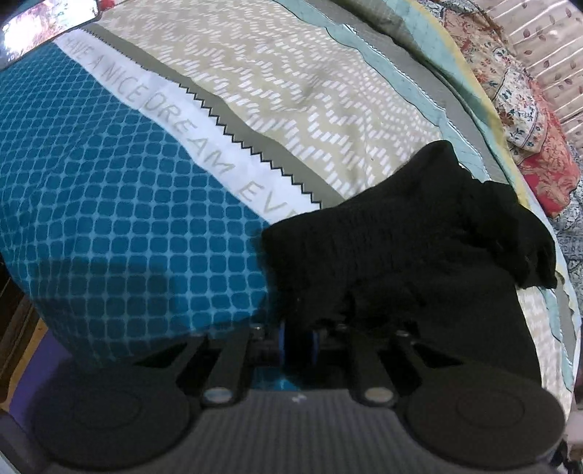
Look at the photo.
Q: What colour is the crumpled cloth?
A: Black
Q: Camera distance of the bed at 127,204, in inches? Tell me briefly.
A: It's about 5 inches away.
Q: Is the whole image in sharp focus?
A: No, the bottom is blurry
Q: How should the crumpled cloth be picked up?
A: Pinch a raised fold gently
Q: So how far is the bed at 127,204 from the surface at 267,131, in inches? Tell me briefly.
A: About 5 inches.
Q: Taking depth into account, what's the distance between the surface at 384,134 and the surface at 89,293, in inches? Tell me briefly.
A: Roughly 11 inches in a straight line.
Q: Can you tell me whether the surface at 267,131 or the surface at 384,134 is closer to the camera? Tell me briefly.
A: The surface at 267,131 sits closer.
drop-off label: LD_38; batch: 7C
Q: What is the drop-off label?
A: The drop-off label is LD_38.
